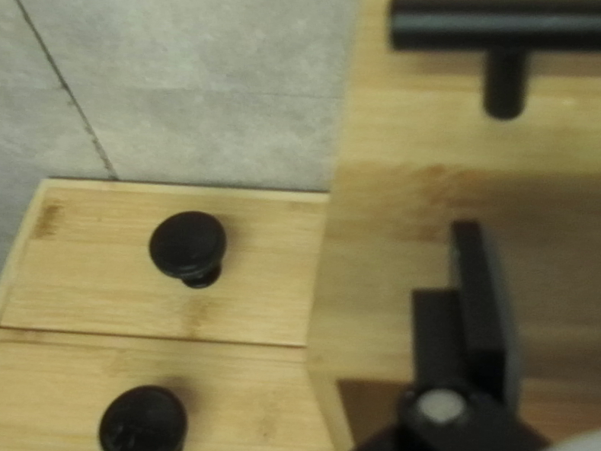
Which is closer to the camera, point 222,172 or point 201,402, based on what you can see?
point 201,402

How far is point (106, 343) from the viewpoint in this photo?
352 millimetres

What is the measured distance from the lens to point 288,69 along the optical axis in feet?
1.035

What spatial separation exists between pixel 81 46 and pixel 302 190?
11.4 centimetres

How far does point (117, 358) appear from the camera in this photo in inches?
13.65

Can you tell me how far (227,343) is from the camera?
0.345 meters

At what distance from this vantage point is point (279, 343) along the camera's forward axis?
1.122 ft

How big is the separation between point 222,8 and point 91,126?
0.100 metres

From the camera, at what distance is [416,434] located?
0.102m

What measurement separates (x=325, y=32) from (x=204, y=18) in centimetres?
4.3

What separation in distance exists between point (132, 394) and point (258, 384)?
49mm

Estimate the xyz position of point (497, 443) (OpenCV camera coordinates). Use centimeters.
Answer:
(2.4, 2.6, 9.7)

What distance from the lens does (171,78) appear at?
13.07 inches

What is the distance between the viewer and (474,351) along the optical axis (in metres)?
0.111

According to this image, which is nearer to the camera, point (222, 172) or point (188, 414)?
point (188, 414)

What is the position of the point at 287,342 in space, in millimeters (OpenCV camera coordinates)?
(-5, 48, 342)

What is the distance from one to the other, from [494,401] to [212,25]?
0.225m

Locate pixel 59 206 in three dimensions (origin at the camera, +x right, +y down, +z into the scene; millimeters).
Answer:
(-108, -8, 396)

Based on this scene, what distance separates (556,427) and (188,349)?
21.0 centimetres

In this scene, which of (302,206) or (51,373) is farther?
(302,206)

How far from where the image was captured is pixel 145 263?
372 millimetres
